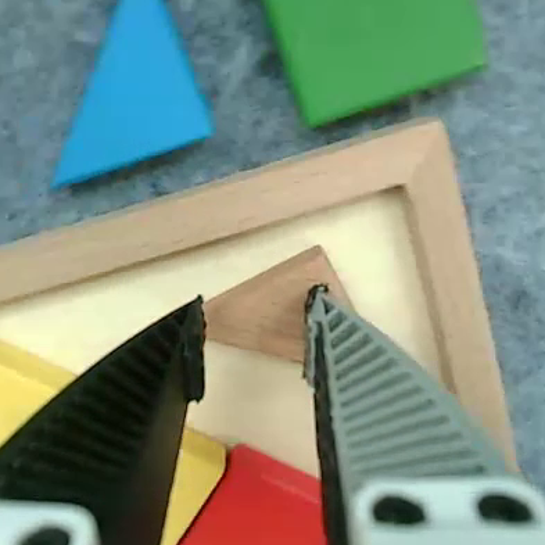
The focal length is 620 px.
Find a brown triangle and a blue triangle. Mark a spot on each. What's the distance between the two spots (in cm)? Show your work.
Brown triangle: pixel (276, 319), depth ≈ 13.2 cm
Blue triangle: pixel (135, 85), depth ≈ 11.5 cm
Gap in the image plane ≈ 5.3 cm
Depth gap = 13.2 − 11.5 = 1.7 cm
Total distance = √(gap in the image plane² + depth gap²) = √(5.3² + 1.7²) = 5.6 cm
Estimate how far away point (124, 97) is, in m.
0.116
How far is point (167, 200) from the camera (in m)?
0.123
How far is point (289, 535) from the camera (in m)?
0.144
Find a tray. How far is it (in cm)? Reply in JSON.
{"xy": [156, 223], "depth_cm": 12.3}
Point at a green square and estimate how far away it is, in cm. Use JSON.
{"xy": [365, 2], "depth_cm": 10.9}
